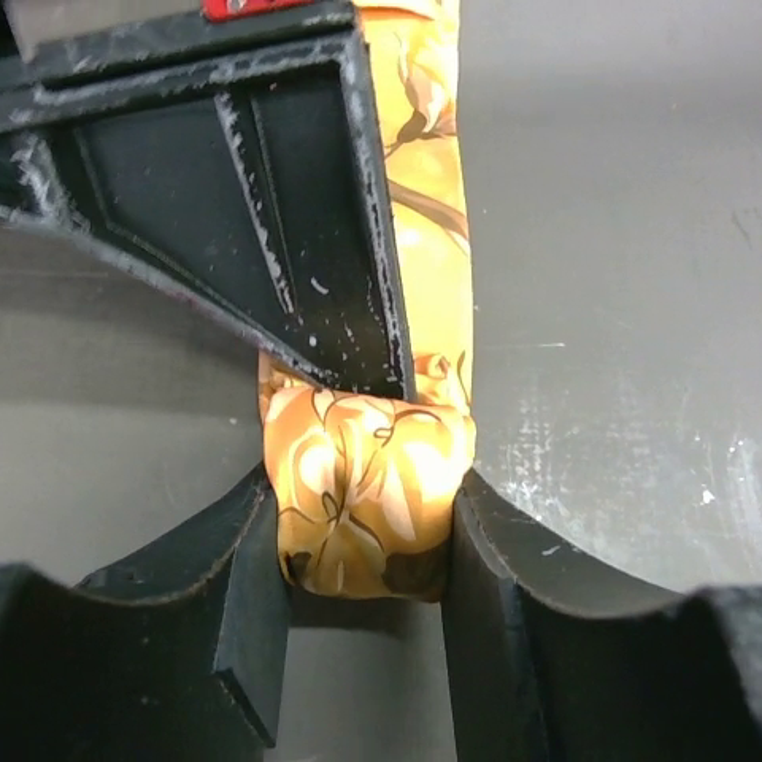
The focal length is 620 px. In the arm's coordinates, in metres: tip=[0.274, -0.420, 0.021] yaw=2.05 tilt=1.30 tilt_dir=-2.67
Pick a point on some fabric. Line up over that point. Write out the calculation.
Fabric: at (364, 469)
Spot straight below the gripper: (364, 465)
Gap right in the image ≈ 0.000 m
Gap up in the image ≈ -0.011 m
Image right, in the arm's axes = (cos(yaw), sin(yaw)) = (cos(2.05), sin(2.05)) = (-0.461, 0.887)
Image up, in the arm's axes = (-sin(yaw), cos(yaw)) = (-0.887, -0.461)
Move = gap right × image right + gap up × image up = 0.000 × (-0.461, 0.887) + (-0.011) × (-0.887, -0.461) = (0.010, 0.005) m
New position = tip + move = (0.274, -0.420) + (0.010, 0.005) = (0.284, -0.415) m
Distance to move = √(0.010² + 0.005²) = 0.011 m
Lined up already (within 0.02 m)? 0.011 < 0.02, so yes
